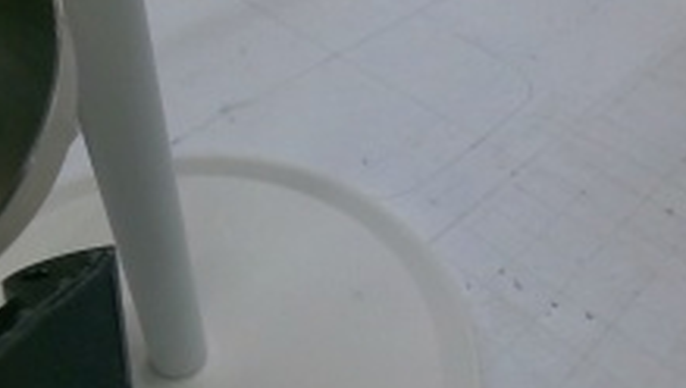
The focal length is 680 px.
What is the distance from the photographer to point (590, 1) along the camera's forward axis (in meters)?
0.445

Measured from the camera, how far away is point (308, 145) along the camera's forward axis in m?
0.330

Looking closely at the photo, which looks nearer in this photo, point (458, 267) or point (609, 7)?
point (458, 267)

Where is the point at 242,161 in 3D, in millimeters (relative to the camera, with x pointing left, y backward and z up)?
(44, -306, 14)

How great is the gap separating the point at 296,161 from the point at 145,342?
13.0 cm

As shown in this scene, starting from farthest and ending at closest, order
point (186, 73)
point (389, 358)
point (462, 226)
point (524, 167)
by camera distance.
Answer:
point (186, 73) > point (524, 167) > point (462, 226) > point (389, 358)

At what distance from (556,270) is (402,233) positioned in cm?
6.7

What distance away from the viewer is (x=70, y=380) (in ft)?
0.252

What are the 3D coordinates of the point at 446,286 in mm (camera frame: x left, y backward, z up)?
(-40, -259, -36)

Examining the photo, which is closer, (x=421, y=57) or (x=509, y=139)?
(x=509, y=139)

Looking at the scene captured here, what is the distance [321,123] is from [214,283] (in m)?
0.117

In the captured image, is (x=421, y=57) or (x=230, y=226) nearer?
(x=230, y=226)

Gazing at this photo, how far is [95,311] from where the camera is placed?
0.276 ft

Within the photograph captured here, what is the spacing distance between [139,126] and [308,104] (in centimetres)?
20.1

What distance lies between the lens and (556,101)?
0.365 m

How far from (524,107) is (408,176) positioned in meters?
0.086

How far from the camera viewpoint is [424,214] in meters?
0.300

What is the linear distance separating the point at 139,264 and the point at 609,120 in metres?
0.265

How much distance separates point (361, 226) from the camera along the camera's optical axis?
10.99 inches

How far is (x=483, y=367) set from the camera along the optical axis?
0.245 m

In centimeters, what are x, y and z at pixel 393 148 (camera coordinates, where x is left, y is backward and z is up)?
(-2.5, -33.2, 2.2)

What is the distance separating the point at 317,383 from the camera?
22.6 cm

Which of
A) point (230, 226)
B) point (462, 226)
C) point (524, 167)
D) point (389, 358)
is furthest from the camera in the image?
point (524, 167)
